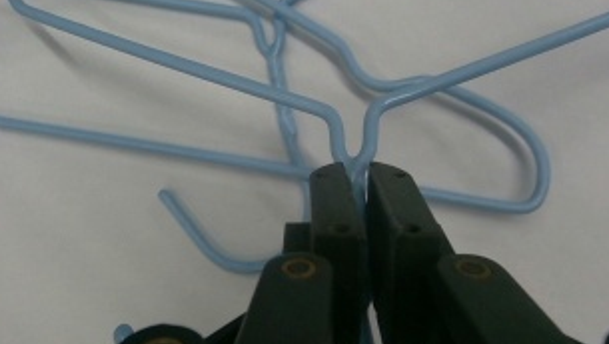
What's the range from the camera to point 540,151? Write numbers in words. Fifteen centimetres
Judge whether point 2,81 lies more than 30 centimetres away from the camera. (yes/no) No
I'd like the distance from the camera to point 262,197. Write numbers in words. Seventeen centimetres
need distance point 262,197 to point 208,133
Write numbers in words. Three centimetres
